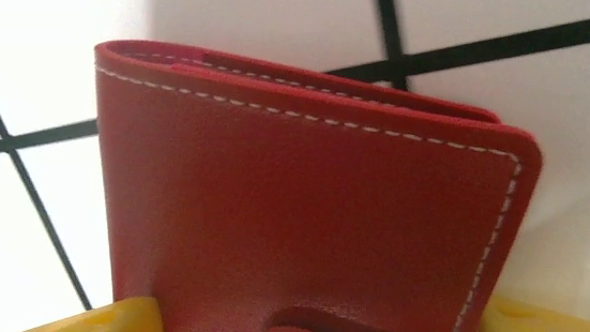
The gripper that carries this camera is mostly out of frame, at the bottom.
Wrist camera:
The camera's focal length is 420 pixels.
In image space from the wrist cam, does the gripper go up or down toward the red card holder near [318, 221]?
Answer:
up
